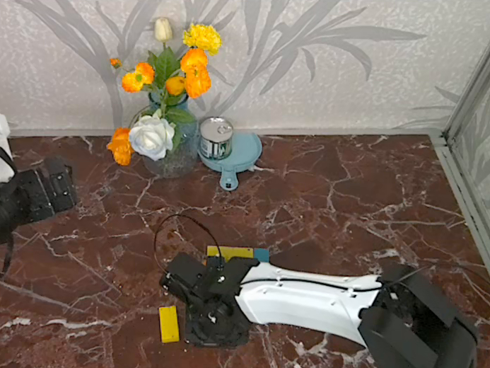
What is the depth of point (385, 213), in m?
1.091
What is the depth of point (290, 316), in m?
0.605
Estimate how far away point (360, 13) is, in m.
1.045
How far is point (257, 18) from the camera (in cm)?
104.9
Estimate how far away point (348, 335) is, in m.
0.552
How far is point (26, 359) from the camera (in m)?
0.894
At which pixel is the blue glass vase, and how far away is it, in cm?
(167, 107), 101.6 cm
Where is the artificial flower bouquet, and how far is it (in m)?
(180, 69), 0.786 m
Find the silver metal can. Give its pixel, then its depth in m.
(216, 130), 1.163 m
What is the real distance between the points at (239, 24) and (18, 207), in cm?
65.3
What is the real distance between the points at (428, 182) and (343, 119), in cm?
24.0
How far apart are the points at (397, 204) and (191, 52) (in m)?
0.598
